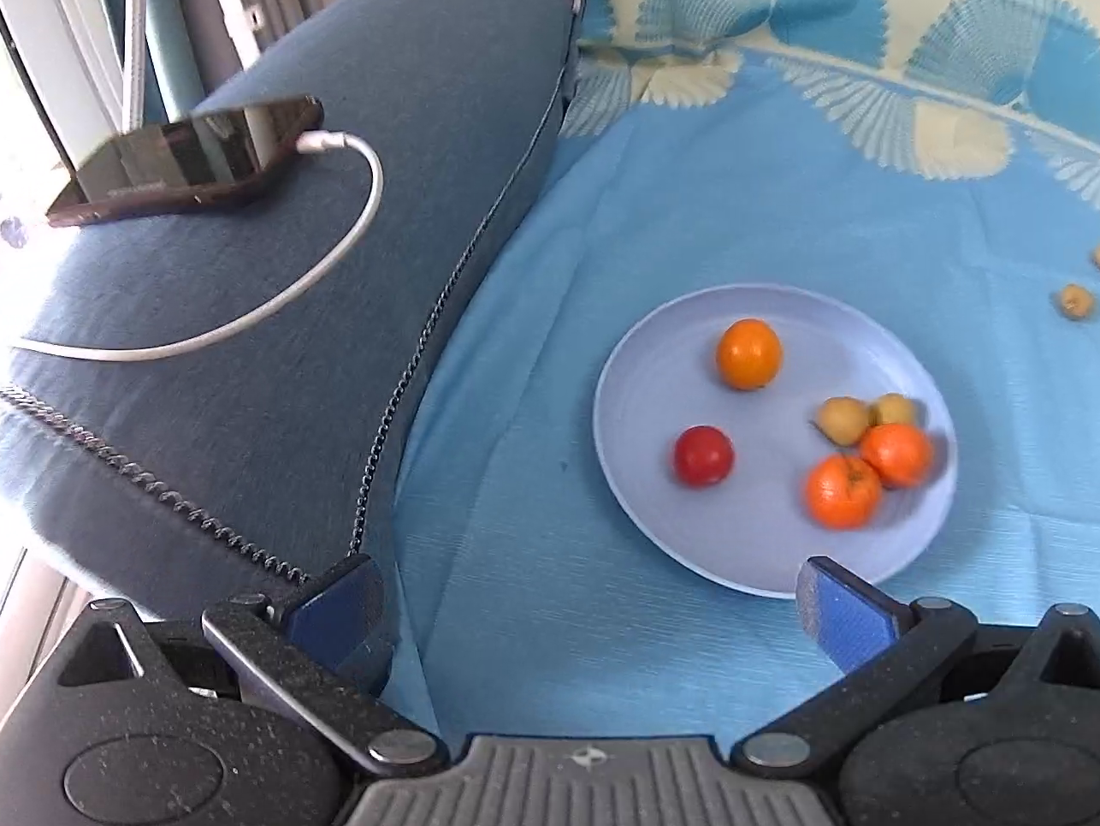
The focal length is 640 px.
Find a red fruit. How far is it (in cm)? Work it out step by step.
Location: (704, 455)
Edges: (672, 461), (733, 451)
Span in the image = sqrt((733 - 672)^2 + (461 - 451)^2) = 62 px
Physical span ≈ 3.1 cm
Depth = focal length * physical span / span in the image = 640 * 3.1 / 62 = 32.0 cm
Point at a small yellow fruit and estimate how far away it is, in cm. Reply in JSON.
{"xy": [842, 417], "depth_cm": 32.3}
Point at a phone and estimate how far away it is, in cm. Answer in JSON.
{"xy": [205, 162], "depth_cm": 23.7}
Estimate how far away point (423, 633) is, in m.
0.285
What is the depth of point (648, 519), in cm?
30.3
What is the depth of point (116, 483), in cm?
17.3
